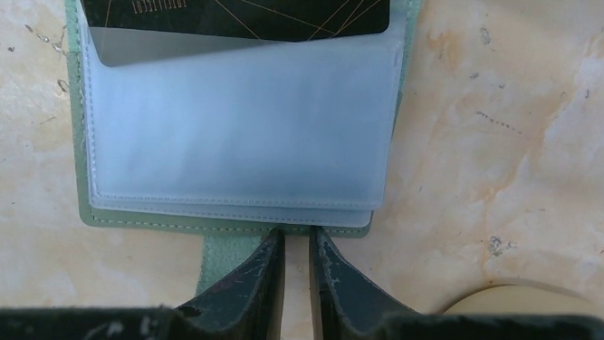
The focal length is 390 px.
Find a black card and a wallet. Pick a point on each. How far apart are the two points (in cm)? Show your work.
Black card: at (268, 0), depth ≈ 11.0 cm
Wallet: at (234, 128), depth ≈ 12.4 cm
Gap in the image plane ≈ 3.6 cm
Depth gap = 12.4 − 11.0 = 1.4 cm
Distance = √(gap in the image plane² + depth gap²) = √(3.6² + 1.4²) = 3.9 cm
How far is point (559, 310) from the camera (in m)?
0.163
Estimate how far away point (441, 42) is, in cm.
13.0
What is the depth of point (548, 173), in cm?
15.6
